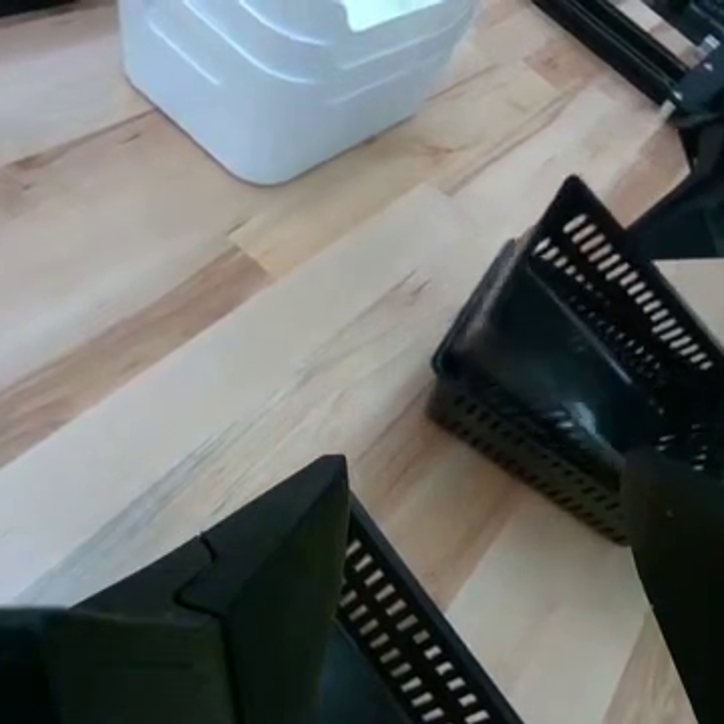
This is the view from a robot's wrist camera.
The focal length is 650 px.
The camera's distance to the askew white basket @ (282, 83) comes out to 32.2 centimetres.
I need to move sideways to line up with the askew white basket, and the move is 8.1 centimetres left.
